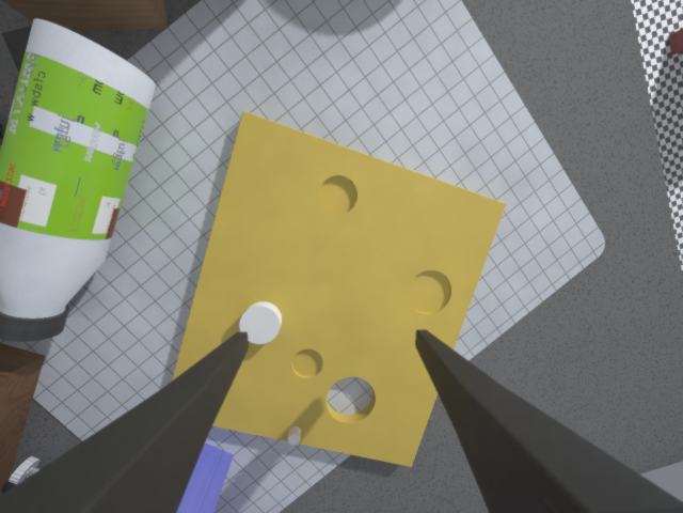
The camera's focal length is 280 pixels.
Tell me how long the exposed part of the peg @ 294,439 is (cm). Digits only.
0.8

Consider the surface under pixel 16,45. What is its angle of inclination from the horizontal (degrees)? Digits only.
0

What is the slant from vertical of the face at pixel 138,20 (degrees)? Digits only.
0

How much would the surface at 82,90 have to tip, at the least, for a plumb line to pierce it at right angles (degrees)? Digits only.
31

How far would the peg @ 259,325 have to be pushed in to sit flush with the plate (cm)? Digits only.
1.0

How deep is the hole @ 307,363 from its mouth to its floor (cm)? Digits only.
0.3

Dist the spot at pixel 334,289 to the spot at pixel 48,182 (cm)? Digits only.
15.9

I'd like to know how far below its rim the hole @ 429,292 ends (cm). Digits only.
0.3

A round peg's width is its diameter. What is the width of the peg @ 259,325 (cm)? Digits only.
2.6

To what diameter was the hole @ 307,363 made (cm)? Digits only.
2.2

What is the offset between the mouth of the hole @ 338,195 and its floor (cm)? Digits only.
0.4

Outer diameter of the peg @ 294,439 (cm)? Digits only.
0.8

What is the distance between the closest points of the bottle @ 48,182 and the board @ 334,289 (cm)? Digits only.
4.8

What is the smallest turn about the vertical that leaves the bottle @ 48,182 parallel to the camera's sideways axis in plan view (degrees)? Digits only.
70

